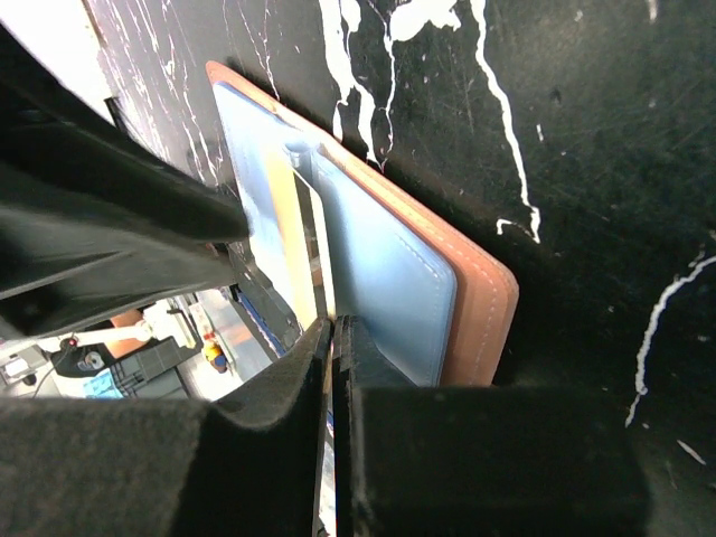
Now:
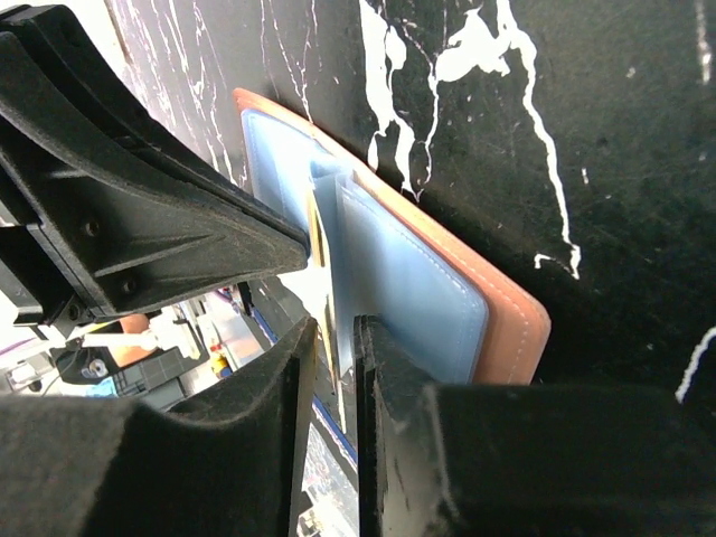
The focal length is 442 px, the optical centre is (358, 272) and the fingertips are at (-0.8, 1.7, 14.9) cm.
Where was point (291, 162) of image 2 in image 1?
[260, 138]
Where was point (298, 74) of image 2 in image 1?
[260, 45]
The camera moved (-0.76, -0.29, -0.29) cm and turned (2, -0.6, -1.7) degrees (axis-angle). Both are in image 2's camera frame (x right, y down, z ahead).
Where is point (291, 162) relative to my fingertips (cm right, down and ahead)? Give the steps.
Same point in image 1: (260, 138)
Lens distortion: small
Corrected for the turn = (260, 138) rotated by (-2, 0.6, 1.7) degrees = (270, 152)
Shift in x = 270 − 291 = -21 px
Pixels from centre = 270 − 358 = -88 px
Depth = (focal length × move right − pixels from centre × move ahead) ÷ shift = (442 × (-0.76) − (-88) × (-0.29)) ÷ (-21) = (-335.92 − 25.52) ÷ (-21) = -361.44 ÷ (-21) = 17.2 cm
Right of the camera = (x − centre x) × depth ÷ focal length = (291 − 358) × 17.2 ÷ 442 = -2.6 cm
Down from the camera = (y − centre y) × depth ÷ focal length = (162 − 272) × 17.2 ÷ 442 = -4.3 cm
From the fingertips = (right, down, depth) − fingertips = (-2.6, -4.3, 17.2) − (-0.8, 1.7, 14.9) = (-1.8, -6.0, 2.3) cm
Would closing now pinch that exact spot? no
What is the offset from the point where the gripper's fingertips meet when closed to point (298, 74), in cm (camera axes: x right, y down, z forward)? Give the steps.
Same point in image 1: (260, 45)
Lens distortion: small
Corrected for the turn = (260, 45) rotated by (-2, 0.6, 1.7) degrees = (273, 62)
Shift in x = 273 − 298 = -25 px
Pixels from centre = 273 − 358 = -85 px
Depth = (focal length × move right − pixels from centre × move ahead) ÷ shift = (442 × (-0.76) − (-85) × (-0.29)) ÷ (-25) = (-335.92 − 24.65) ÷ (-25) = -360.57 ÷ (-25) = 14.4 cm
Right of the camera = (x − centre x) × depth ÷ focal length = (298 − 358) × 14.4 ÷ 442 = -2.0 cm
Down from the camera = (y − centre y) × depth ÷ focal length = (74 − 272) × 14.4 ÷ 442 = -6.5 cm
From the fingertips = (right, down, depth) − fingertips = (-2.0, -6.5, 14.4) − (-0.8, 1.7, 14.9) = (-1.2, -8.2, -0.5) cm
Would closing now pinch that exact spot? no
